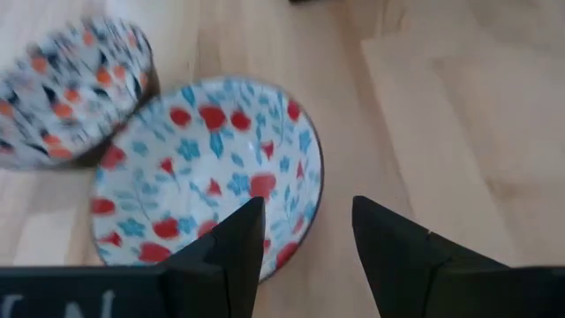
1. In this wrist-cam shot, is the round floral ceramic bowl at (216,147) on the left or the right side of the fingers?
left
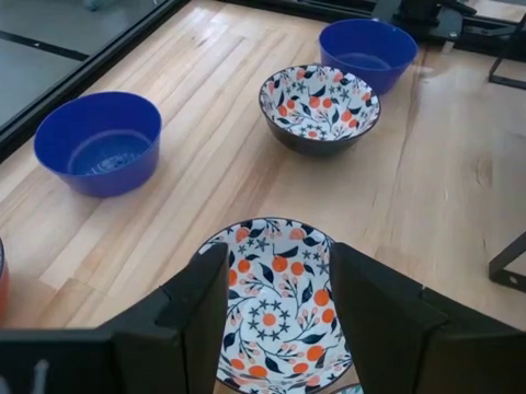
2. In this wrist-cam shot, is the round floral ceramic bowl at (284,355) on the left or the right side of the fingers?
right
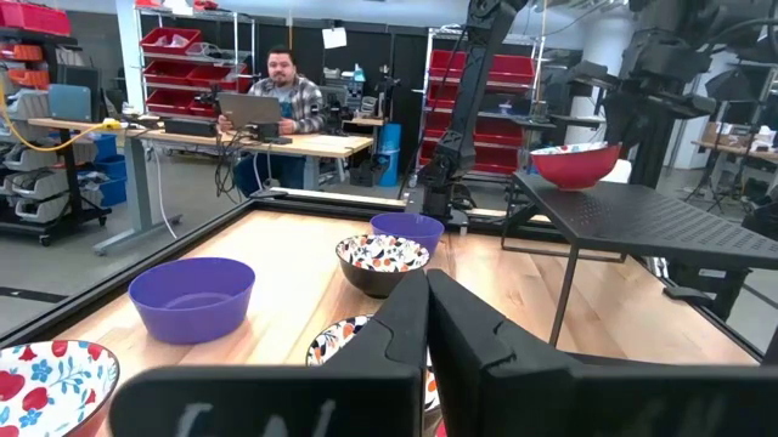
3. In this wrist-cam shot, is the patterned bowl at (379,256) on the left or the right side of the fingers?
left
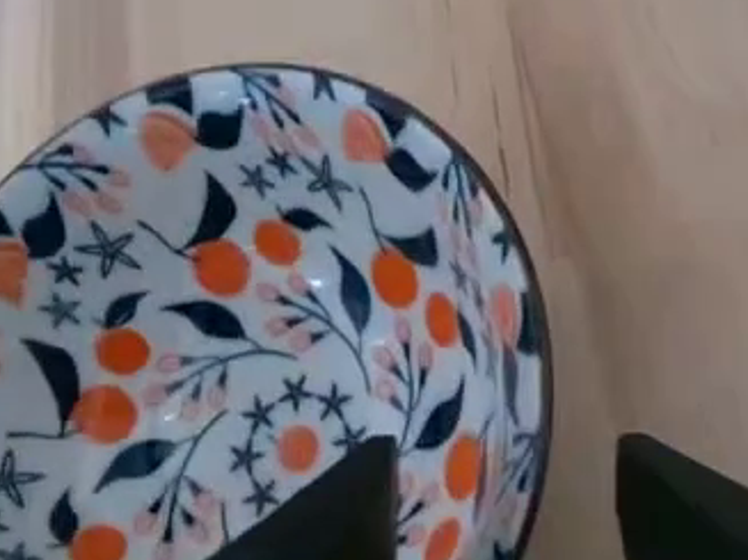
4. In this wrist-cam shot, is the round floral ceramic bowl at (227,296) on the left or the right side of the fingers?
left
